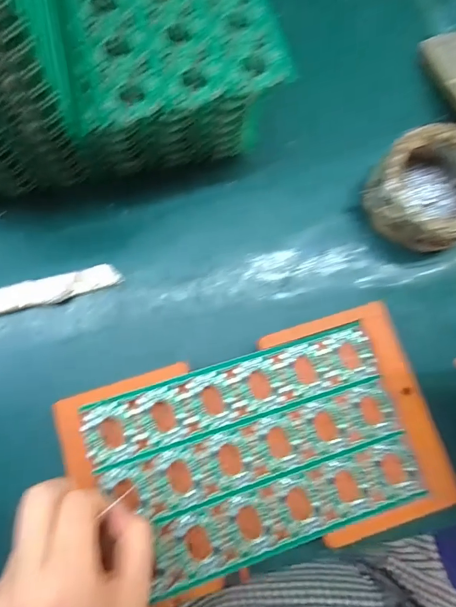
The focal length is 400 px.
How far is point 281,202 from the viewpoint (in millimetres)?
327

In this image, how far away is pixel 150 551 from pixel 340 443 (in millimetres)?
136

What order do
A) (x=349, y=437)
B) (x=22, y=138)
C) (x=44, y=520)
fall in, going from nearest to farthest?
(x=44, y=520) → (x=22, y=138) → (x=349, y=437)

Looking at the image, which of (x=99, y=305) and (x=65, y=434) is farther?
(x=99, y=305)

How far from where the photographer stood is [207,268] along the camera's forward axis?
0.316 m

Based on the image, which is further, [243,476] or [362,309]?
[362,309]

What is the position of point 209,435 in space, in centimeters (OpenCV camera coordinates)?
(-1.2, 8.7, 26.9)

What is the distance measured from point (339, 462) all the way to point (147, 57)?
11.33 inches

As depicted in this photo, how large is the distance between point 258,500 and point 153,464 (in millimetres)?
71

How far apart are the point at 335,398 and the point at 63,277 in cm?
21.6

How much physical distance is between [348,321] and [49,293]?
0.727 feet

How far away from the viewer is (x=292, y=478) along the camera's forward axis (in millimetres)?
270

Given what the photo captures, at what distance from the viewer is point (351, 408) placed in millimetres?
285

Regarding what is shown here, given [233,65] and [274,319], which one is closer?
[233,65]

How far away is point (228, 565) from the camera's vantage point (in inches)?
9.95

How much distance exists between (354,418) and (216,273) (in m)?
0.143

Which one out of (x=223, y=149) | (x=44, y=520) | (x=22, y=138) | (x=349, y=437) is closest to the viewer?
(x=44, y=520)

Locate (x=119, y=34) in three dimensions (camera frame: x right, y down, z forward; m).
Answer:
(-0.067, -0.168, 0.245)

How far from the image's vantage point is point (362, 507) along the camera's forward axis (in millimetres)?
272

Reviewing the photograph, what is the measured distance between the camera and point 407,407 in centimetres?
28.5

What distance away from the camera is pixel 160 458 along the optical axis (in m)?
0.261

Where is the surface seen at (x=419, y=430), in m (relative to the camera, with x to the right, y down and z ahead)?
(0.130, 0.086, 0.283)

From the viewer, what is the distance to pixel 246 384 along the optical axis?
0.281 m
